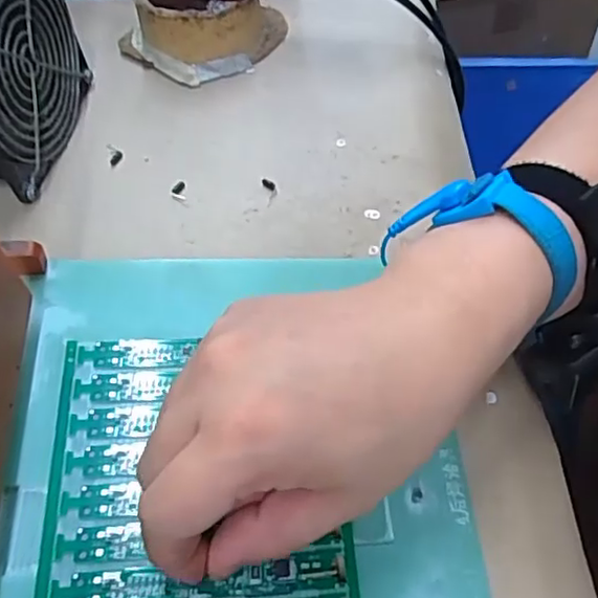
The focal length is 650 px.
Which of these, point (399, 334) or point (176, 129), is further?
point (176, 129)

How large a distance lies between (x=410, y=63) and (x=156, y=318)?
261mm

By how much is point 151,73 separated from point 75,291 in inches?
8.19

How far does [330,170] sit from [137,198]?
11.7 cm

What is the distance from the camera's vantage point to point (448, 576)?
0.259 meters

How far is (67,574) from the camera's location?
249mm

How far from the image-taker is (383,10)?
46.3 centimetres

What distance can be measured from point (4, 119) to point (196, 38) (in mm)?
136

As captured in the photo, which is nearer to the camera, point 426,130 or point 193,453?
point 193,453

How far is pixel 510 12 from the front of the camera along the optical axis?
1.121 meters

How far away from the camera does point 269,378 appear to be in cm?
20.4

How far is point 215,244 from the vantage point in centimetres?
37.3

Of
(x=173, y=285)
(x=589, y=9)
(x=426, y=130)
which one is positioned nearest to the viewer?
(x=173, y=285)

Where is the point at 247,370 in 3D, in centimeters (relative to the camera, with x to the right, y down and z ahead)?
(-1.6, 2.3, 20.7)

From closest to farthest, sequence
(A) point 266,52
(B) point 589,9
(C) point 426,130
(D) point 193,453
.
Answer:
1. (D) point 193,453
2. (C) point 426,130
3. (A) point 266,52
4. (B) point 589,9

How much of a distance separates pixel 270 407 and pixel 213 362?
0.027 m

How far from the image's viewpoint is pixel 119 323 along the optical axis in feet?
1.017

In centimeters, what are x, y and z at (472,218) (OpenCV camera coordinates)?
(7.2, -3.3, 26.6)

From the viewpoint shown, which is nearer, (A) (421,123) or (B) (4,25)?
(B) (4,25)

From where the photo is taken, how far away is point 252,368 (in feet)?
0.679

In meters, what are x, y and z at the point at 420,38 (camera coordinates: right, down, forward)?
(0.085, -0.182, 0.452)

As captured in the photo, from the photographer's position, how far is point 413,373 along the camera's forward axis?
21.8 centimetres

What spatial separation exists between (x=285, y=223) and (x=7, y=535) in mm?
209
